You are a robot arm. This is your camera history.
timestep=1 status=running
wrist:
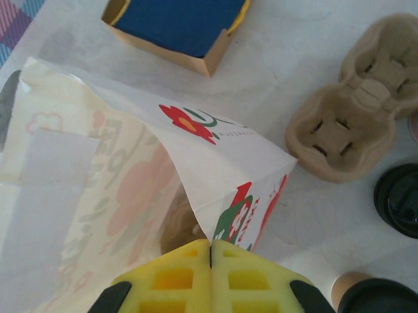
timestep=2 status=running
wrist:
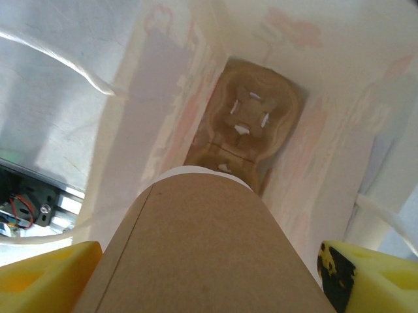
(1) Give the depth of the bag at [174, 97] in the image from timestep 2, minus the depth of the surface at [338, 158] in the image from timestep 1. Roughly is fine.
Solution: -17 cm
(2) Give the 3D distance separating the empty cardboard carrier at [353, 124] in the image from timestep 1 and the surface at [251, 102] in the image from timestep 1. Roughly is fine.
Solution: 15 cm
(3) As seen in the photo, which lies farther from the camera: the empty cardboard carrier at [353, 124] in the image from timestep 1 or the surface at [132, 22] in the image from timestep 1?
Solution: the surface at [132, 22] in the image from timestep 1
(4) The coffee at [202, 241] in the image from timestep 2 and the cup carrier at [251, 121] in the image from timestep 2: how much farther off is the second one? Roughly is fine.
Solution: 29 cm
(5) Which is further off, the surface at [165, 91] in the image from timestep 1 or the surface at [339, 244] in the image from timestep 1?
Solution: the surface at [165, 91] in the image from timestep 1
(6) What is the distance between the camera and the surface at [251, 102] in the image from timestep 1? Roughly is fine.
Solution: 41 cm
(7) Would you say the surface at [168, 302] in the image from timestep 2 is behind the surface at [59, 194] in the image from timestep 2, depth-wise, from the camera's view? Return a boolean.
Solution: false
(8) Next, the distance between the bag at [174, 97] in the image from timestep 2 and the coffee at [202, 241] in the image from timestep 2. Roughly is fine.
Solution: 11 cm
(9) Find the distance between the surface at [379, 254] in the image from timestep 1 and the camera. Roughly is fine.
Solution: 34 cm
